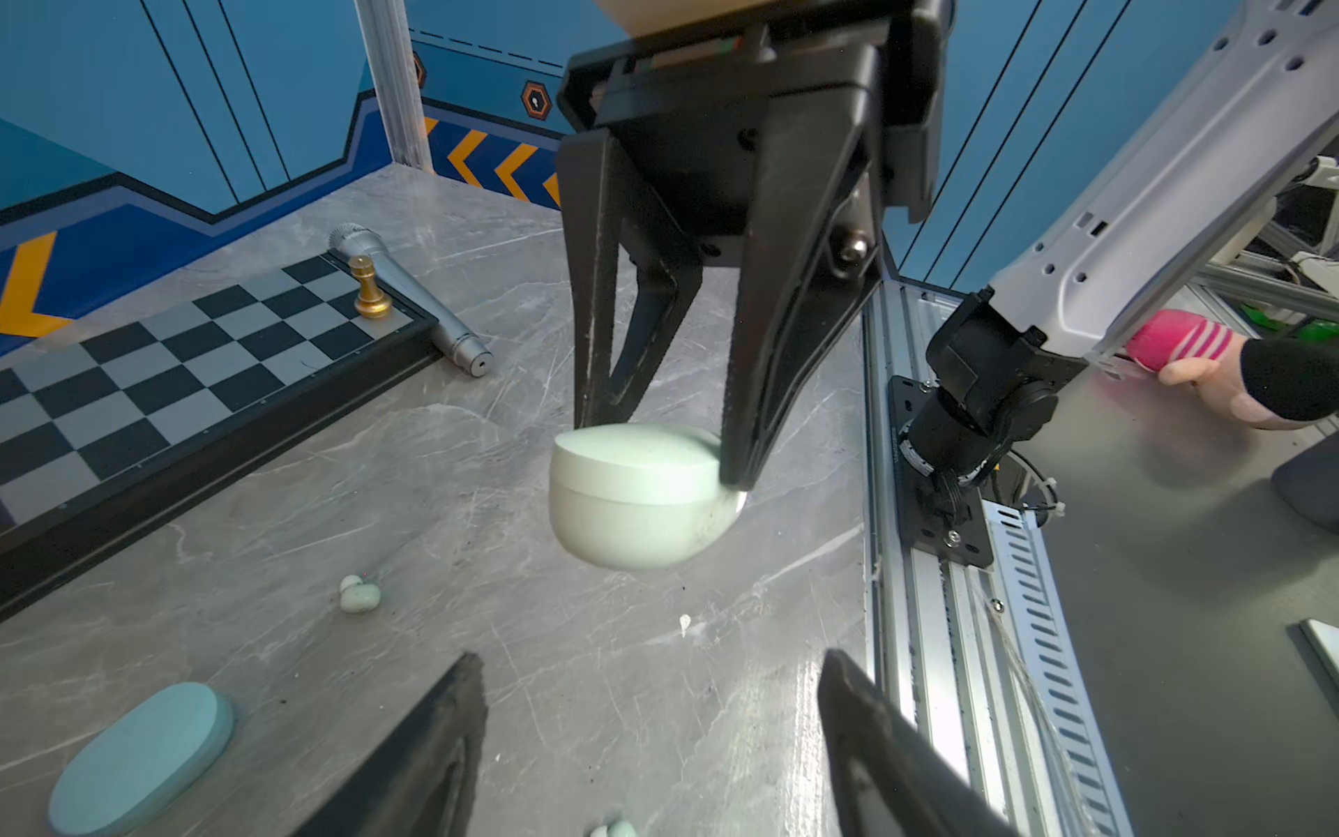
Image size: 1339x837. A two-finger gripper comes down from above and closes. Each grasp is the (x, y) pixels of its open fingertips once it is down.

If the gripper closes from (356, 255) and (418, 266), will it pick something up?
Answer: No

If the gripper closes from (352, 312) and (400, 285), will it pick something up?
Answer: Yes

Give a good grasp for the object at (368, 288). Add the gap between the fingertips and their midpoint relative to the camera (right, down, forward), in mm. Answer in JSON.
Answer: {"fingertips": [[345, 294], [394, 294]], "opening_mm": 38, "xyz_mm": [-246, -93, 408]}

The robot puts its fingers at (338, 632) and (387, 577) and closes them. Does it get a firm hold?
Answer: Yes

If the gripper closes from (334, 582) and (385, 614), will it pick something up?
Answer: Yes

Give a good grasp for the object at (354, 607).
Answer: [[331, 631], [382, 571]]

